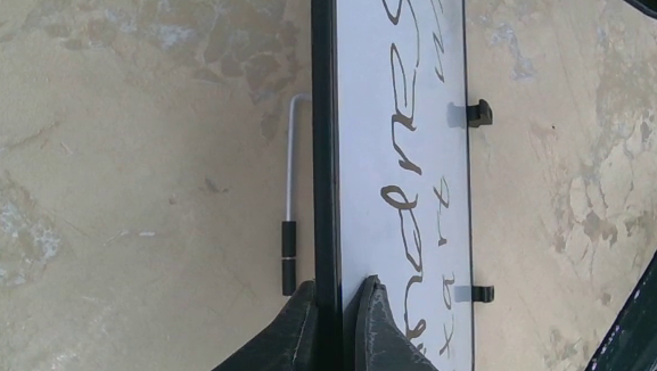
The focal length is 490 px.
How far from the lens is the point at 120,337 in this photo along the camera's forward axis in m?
0.326

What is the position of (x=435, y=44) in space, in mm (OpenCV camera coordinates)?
(59, -77, 267)

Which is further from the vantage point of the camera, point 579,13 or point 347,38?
point 579,13

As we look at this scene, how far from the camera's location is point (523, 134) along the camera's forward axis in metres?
0.445

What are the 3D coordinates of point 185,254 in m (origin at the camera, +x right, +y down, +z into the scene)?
(-0.098, 0.048, 0.343)

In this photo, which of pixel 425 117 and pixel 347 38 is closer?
pixel 347 38

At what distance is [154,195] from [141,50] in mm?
99

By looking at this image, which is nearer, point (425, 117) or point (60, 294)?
point (425, 117)

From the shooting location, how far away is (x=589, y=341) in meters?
0.449

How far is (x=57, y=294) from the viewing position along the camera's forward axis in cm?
31.8

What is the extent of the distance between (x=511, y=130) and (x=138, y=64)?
0.313 m

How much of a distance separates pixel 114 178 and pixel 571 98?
0.410 metres

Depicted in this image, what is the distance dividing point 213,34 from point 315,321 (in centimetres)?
29.7

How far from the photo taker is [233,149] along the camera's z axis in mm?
361

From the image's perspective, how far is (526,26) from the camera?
1.497 feet

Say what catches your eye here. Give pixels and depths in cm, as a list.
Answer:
- thin metal hex key (290, 191): 37.1 cm

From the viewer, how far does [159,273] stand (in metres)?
0.337

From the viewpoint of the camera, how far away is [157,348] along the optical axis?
33.2 cm
